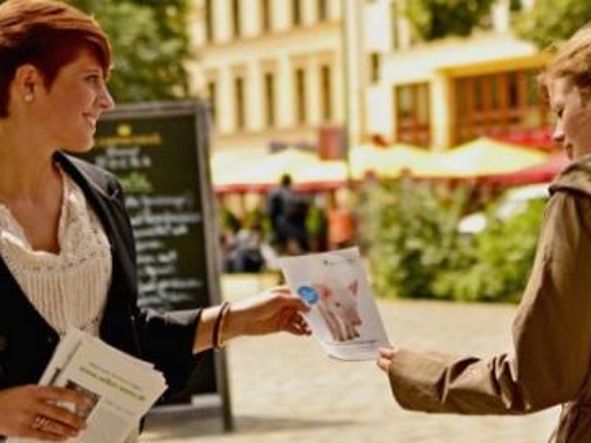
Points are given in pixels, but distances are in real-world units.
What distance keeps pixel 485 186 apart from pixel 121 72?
28.1ft

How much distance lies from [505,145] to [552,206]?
35219 millimetres

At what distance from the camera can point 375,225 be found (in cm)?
2627

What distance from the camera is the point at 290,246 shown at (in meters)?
29.9

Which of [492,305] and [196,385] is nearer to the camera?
[196,385]

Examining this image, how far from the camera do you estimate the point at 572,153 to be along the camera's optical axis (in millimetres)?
3573

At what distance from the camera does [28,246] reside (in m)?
3.35

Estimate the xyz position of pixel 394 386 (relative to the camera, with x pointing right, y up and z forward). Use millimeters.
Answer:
(196, -327, 3682)

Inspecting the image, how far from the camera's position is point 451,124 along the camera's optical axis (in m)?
60.4

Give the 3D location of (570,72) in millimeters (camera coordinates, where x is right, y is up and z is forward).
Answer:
(516, 279, 3487)

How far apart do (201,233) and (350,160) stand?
95.7 feet

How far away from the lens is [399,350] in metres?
3.74

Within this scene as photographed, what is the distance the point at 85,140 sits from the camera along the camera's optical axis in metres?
3.43

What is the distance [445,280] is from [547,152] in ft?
59.7

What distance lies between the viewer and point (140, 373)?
10.7 feet

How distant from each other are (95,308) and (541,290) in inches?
32.0

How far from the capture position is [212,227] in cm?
1224

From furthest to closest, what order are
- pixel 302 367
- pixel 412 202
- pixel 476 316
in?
pixel 412 202, pixel 476 316, pixel 302 367

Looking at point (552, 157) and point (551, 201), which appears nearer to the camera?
point (551, 201)

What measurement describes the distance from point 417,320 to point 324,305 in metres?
18.2

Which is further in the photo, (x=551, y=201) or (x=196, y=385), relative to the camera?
(x=196, y=385)

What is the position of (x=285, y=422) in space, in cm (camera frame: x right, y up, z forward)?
(-6, -132, 1225)

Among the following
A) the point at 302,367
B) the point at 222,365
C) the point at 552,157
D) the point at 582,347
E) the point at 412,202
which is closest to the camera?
the point at 582,347
